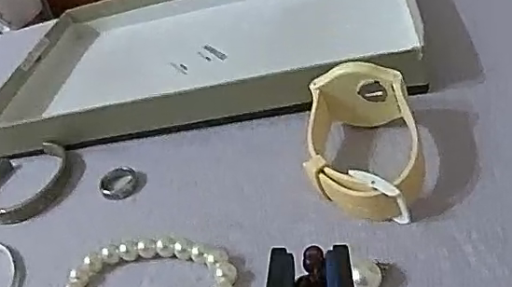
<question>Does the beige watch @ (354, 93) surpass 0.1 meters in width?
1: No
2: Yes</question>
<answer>1</answer>
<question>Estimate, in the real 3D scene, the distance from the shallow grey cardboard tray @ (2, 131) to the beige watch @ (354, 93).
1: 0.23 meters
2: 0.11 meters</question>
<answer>1</answer>
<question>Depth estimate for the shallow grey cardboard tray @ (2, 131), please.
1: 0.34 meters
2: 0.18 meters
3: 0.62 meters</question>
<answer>1</answer>
